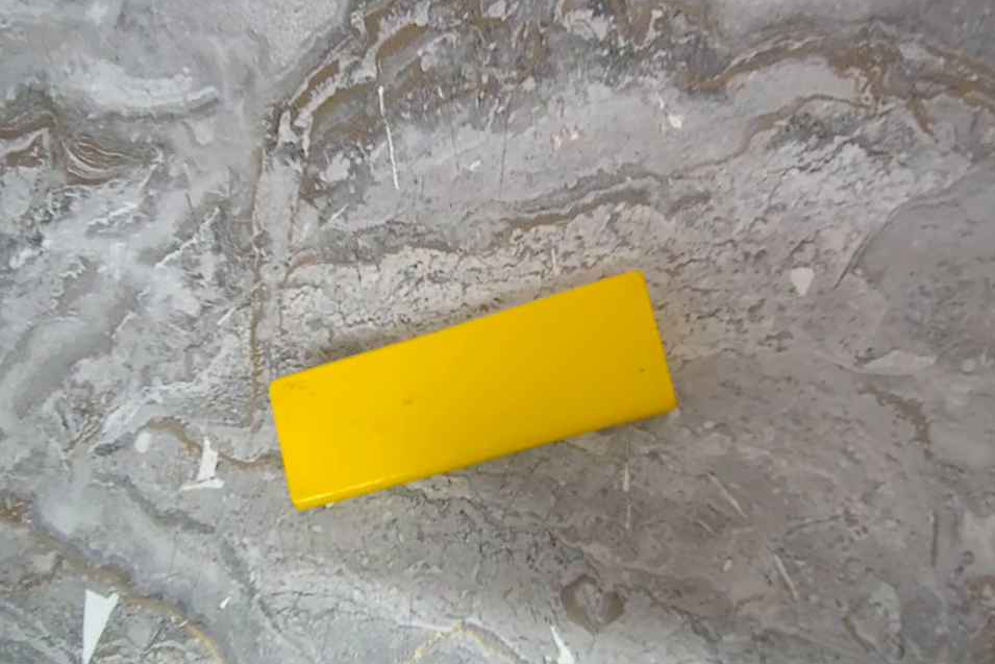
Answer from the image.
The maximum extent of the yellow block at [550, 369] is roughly 9.1 cm.
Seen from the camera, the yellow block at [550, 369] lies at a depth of 15.7 cm.
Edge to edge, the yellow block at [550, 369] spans 2.9 cm.
